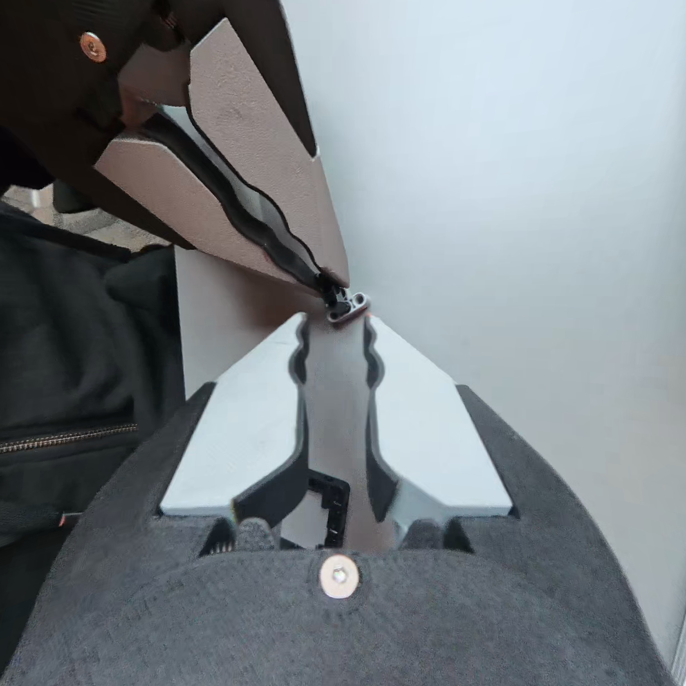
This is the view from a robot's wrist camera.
Query: Looking from the camera, how much further away is the zipper @ (52, 441) than the white beam @ (359, 299)? (Unit: cm) No need to be exact.
Result: 4
Query: Looking from the camera, how much further away is the point at (263, 332) than the point at (414, 173)? (Unit: cm) No need to be exact.
Result: 4
Query: Looking from the camera, how much further away is the point at (46, 561) than the point at (182, 237)? (Unit: cm) No need to be exact.
Result: 8
Query: Looking from the camera, how much further away is the point at (230, 307) than the point at (175, 147)? (Unit: cm) No need to be exact.
Result: 10
Query: Taking depth into account, what's the distance between the zipper @ (52, 441) and the white beam @ (359, 299)? (Unit: cm) No need to be exact.
Result: 22
